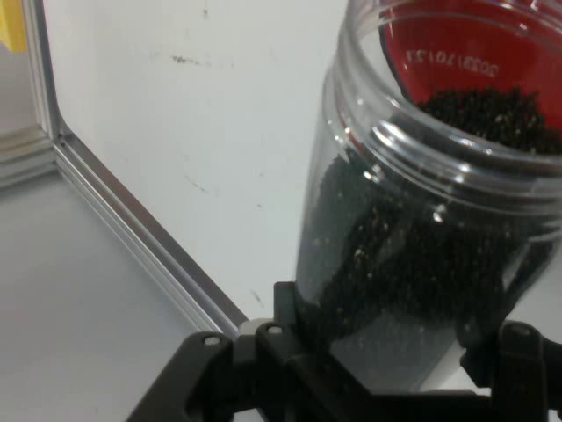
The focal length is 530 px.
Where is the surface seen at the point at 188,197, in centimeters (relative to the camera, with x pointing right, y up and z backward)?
(-9.0, 1.3, -51.2)

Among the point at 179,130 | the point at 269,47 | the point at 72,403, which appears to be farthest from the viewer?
the point at 72,403

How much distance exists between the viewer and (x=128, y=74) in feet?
1.67

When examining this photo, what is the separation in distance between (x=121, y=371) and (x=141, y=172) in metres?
0.26

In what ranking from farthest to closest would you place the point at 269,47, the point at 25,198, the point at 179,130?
the point at 25,198
the point at 179,130
the point at 269,47

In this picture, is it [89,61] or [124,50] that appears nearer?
[124,50]

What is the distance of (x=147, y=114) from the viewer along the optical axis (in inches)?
20.18

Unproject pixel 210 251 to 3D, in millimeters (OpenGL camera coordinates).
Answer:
(-70, -40, -520)

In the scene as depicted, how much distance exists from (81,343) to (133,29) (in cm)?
41.0

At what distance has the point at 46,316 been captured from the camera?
27.57 inches

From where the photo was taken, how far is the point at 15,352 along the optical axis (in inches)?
25.91

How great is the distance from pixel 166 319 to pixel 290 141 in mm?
433

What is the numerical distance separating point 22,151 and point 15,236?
0.491 feet

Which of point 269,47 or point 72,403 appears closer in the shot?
point 269,47

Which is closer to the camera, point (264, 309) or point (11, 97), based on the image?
point (264, 309)

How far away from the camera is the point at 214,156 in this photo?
1.470 feet

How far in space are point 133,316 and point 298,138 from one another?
458 mm

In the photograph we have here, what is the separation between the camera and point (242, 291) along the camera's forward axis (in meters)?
0.50

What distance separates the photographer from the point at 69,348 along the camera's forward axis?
2.212ft

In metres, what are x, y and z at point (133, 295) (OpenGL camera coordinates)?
(-0.205, -0.118, -0.741)

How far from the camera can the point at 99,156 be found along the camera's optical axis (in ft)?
2.11

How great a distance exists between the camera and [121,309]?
724 millimetres

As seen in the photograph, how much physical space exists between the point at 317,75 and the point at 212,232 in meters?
0.22
